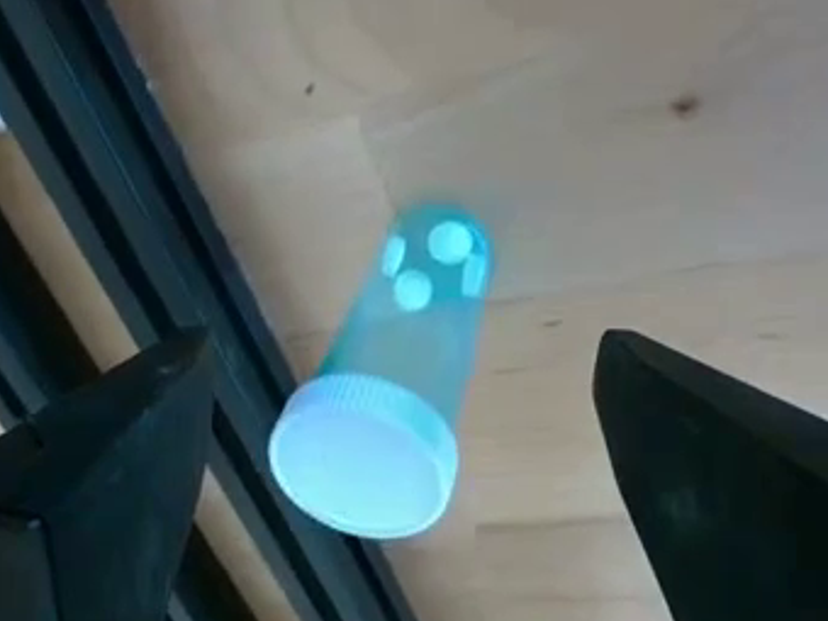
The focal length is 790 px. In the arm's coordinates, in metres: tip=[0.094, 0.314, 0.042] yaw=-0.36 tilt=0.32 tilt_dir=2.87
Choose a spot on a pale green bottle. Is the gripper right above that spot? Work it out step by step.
Pale green bottle: at (390, 388)
Going straight down, the gripper lands at: (410, 369)
Offset right in the image ≈ -0.002 m
Offset up in the image ≈ -0.002 m
Image right, in the arm's axes = (cos(yaw), sin(yaw)) = (cos(-0.36), sin(-0.36)) = (0.936, -0.352)
Image up, in the arm's axes = (-sin(yaw), cos(yaw)) = (0.352, 0.936)
Move = offset right × image right + offset up × image up = -0.002 × (0.936, -0.352) + (-0.002) × (0.352, 0.936) = (-0.003, -0.001) m
New position = tip + move = (0.094, 0.314) + (-0.003, -0.001) = (0.091, 0.313) m
Distance to move = √((-0.003)² + (-0.001)²) = 0.003 m
Lined up (within 0.02 m)? 0.003 < 0.02, so yes
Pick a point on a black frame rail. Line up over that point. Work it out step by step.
Black frame rail: at (137, 230)
Going straight down, the gripper lands at: (410, 369)
Offset right in the image ≈ -0.063 m
Offset up in the image ≈ 0.002 m
Image right, in the arm's axes = (cos(yaw), sin(yaw)) = (cos(-0.36), sin(-0.36)) = (0.936, -0.352)
Image up, in the arm's axes = (-sin(yaw), cos(yaw)) = (0.352, 0.936)
Move = offset right × image right + offset up × image up = -0.063 × (0.936, -0.352) + 0.002 × (0.352, 0.936) = (-0.058, 0.024) m
New position = tip + move = (0.094, 0.314) + (-0.058, 0.024) = (0.036, 0.338) m
Distance to move = √((-0.058)² + 0.024²) = 0.063 m
Lined up to begin with (within 0.02 m)? 0.063 ≥ 0.02, so no
